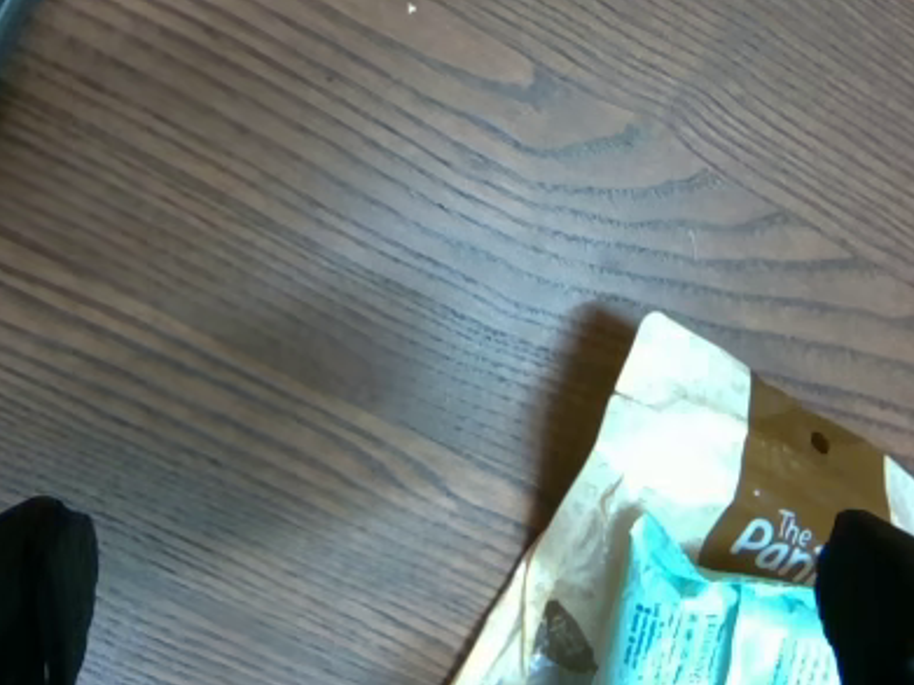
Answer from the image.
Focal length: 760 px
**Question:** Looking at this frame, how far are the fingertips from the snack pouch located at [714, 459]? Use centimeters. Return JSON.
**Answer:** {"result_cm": 14.6}

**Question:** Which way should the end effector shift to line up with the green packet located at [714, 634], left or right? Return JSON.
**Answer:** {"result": "right"}

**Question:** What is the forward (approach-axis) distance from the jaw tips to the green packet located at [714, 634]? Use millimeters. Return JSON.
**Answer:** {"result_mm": 65}

